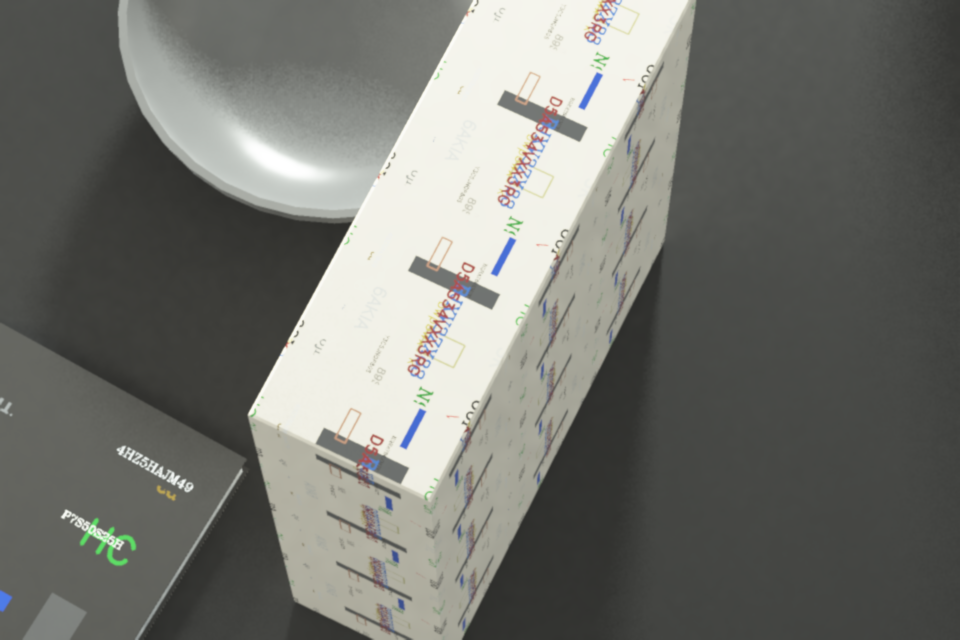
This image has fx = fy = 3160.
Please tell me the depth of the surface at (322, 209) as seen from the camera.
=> Judging by eye, the surface at (322, 209) is 43 inches from the camera.
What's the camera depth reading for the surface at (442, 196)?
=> The surface at (442, 196) appears at a camera distance of 36 inches.
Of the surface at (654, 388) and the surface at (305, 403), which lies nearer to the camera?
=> Of the surface at (654, 388) and the surface at (305, 403), nearest the camera position is the surface at (305, 403).
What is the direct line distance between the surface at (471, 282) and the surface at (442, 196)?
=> Straight-line distance, the surface at (471, 282) to the surface at (442, 196): 1 inch.
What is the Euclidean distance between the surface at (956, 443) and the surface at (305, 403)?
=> Taking depth into account, the surface at (956, 443) and the surface at (305, 403) are 12 inches apart.
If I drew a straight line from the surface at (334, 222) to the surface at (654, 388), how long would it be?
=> The straight-line distance between the surface at (334, 222) and the surface at (654, 388) is 5 inches.
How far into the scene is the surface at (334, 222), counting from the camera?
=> Measured from the camera, the surface at (334, 222) is 43 inches away.
